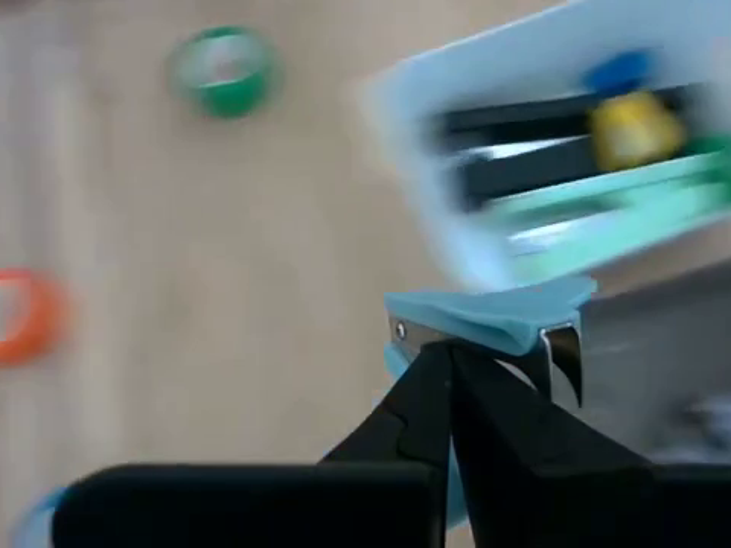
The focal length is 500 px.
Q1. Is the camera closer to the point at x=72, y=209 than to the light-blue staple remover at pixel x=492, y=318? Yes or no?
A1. no

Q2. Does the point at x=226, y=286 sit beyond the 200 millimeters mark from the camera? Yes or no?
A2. yes

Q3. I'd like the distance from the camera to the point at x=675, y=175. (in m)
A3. 0.264 meters

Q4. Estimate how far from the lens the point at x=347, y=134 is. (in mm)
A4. 353 millimeters

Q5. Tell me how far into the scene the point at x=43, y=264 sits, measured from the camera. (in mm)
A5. 363 millimeters

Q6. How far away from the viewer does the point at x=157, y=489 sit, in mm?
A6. 36 millimeters

